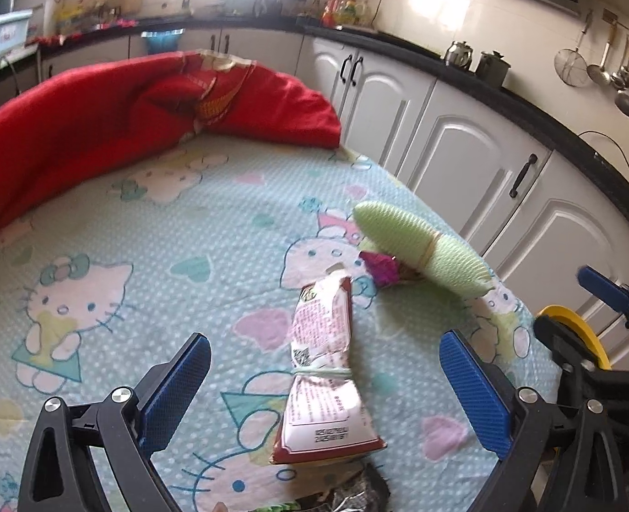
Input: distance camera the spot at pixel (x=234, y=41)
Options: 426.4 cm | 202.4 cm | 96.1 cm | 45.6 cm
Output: 96.1 cm
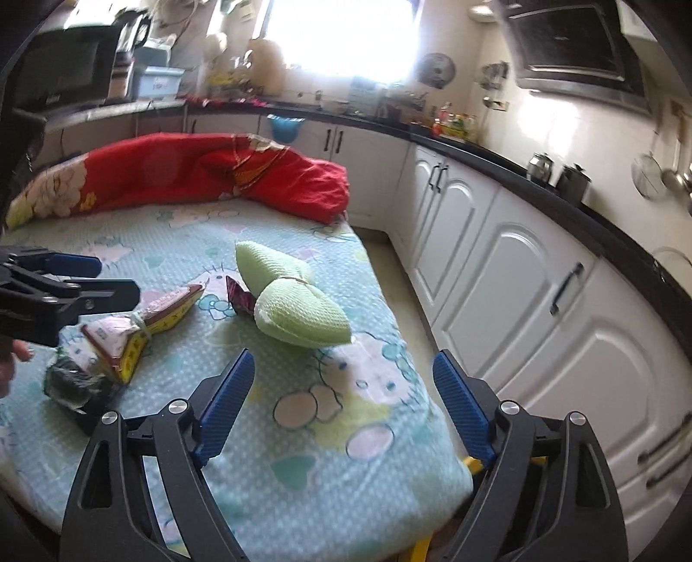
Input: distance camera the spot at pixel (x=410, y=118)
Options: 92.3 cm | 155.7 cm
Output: 155.7 cm
